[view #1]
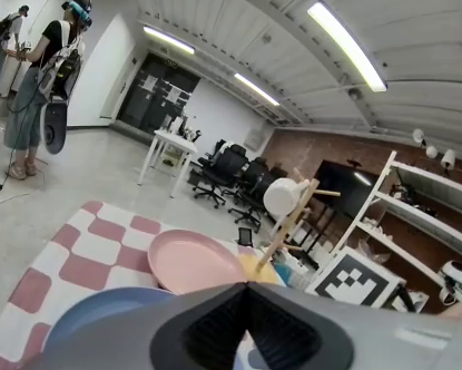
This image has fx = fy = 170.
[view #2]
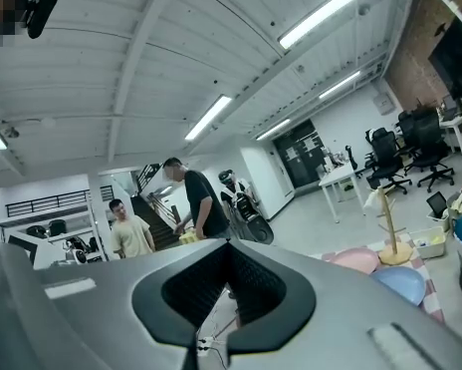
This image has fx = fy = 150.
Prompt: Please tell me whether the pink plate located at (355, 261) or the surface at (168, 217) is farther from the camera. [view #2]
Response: surface at (168, 217)

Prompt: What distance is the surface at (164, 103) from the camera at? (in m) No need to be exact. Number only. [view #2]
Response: 2.1

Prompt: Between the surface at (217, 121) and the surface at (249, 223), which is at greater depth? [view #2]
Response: surface at (217, 121)

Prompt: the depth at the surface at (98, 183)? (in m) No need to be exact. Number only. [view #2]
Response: 2.5

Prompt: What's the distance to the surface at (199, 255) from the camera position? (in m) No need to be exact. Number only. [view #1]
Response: 0.4

